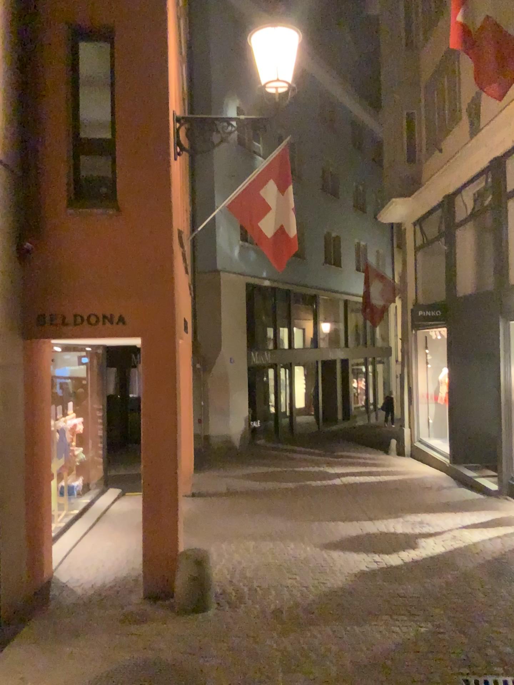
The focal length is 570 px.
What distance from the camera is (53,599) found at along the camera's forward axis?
4379 millimetres

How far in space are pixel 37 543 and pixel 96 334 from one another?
5.55 ft

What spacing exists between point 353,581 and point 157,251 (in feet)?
10.6

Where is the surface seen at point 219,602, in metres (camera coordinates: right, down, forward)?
(-0.28, 2.06, 4.41)

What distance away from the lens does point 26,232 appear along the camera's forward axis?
460 centimetres

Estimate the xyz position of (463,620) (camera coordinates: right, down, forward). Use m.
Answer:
(1.49, 2.05, 4.11)

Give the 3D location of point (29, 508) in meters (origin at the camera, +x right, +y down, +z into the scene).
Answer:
(-1.76, 1.35, 4.44)

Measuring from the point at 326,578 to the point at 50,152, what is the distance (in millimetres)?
4237

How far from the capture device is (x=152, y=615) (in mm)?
4141

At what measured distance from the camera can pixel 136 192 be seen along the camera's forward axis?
4.74 metres

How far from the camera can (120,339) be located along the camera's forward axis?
4.77 m

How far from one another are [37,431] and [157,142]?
8.40ft

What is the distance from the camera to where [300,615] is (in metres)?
4.17

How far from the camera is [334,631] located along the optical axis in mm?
3910

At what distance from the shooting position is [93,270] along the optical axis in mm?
4684

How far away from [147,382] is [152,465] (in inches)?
26.5

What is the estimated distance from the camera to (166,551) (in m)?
4.52
